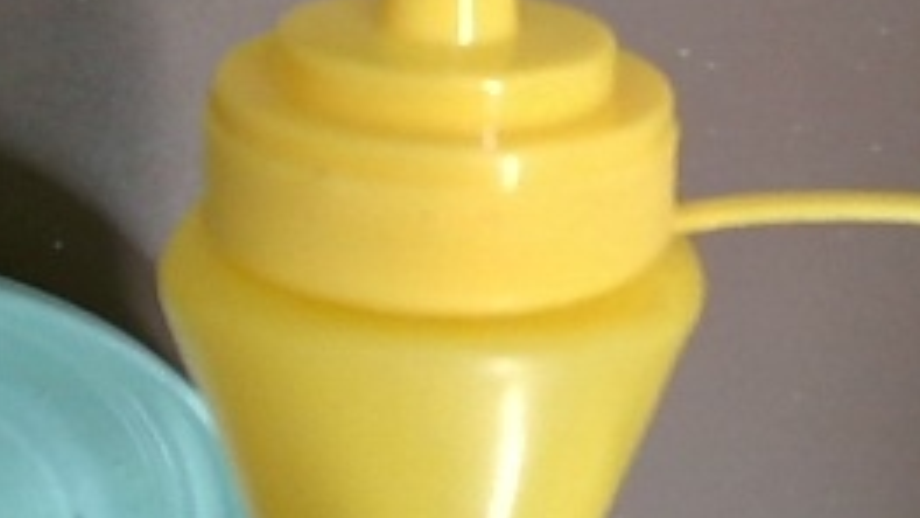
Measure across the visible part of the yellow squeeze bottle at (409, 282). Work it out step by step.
Real size ≈ 4.2 cm
Edges: (204, 199), (664, 386)
Size in pixels = sqrt((664 - 204)^2 + (386 - 199)^2) = 497 px
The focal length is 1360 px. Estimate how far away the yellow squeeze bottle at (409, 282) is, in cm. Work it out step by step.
Distance = focal length * real size / size in pixels = 1360 * 4.2 / 497 = 11.5 cm
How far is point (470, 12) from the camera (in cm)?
11.0
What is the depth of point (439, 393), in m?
0.104
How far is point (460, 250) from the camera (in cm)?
10.4
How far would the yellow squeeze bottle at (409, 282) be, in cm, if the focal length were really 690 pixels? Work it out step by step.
Distance = focal length * real size / size in pixels = 690 * 4.2 / 497 = 5.8 cm
